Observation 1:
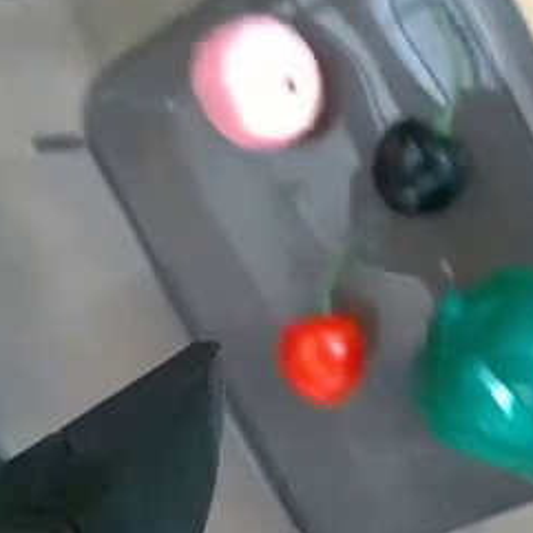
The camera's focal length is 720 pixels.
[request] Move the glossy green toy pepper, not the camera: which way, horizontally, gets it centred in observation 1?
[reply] Left
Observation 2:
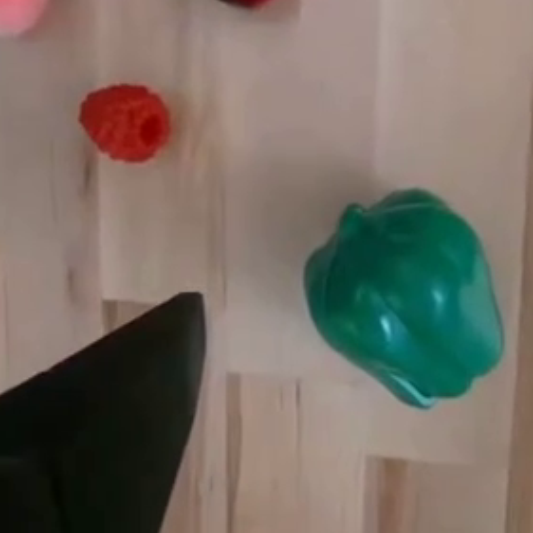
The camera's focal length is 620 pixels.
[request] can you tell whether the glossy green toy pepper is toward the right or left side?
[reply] Right
